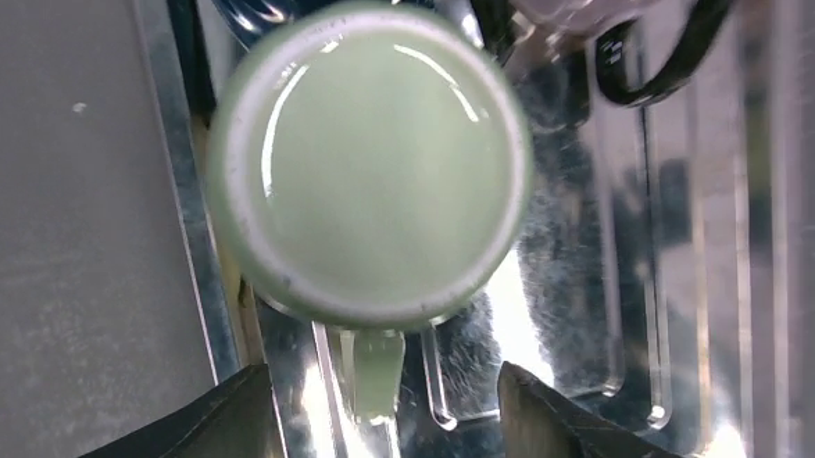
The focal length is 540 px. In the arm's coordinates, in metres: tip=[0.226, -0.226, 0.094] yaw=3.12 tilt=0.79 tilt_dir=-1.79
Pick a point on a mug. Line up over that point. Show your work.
Mug: at (370, 163)
Going straight down, the gripper lands at: (378, 373)
Gap right in the picture ≈ -0.006 m
Gap up in the picture ≈ 0.056 m
Picture right, in the arm's axes = (cos(yaw), sin(yaw)) = (cos(3.12), sin(3.12)) = (-1.000, 0.022)
Picture up, in the arm's axes = (-sin(yaw), cos(yaw)) = (-0.022, -1.000)
Move = gap right × picture right + gap up × picture up = -0.006 × (-1.000, 0.022) + 0.056 × (-0.022, -1.000) = (0.005, -0.056) m
Goal = tip + move = (0.226, -0.226) + (0.005, -0.056) = (0.231, -0.282) m
Distance to move = √(0.005² + (-0.056)²) = 0.056 m
Lined up before the move (within 0.02 m)? 0.056 ≥ 0.02, so no
